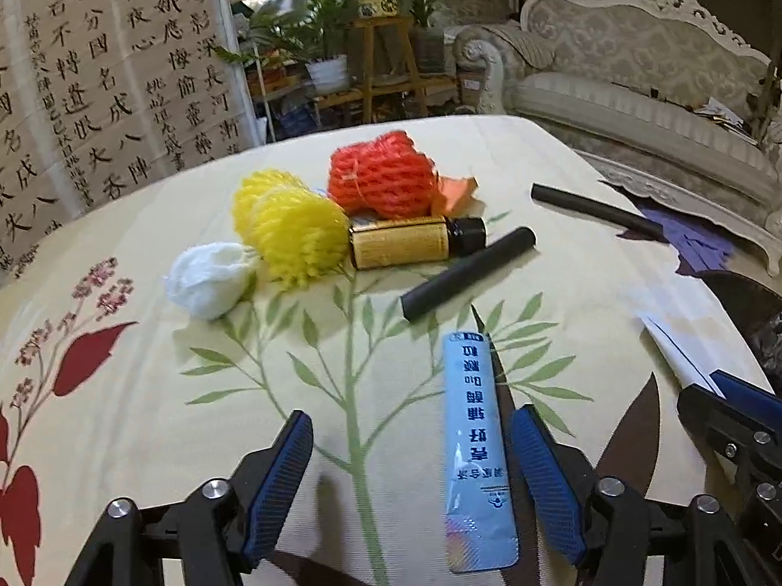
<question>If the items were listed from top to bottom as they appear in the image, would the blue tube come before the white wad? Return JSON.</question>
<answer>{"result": "no"}</answer>
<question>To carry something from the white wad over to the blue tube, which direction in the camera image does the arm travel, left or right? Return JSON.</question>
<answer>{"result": "right"}</answer>
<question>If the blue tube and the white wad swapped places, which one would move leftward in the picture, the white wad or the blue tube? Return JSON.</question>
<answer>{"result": "the blue tube"}</answer>
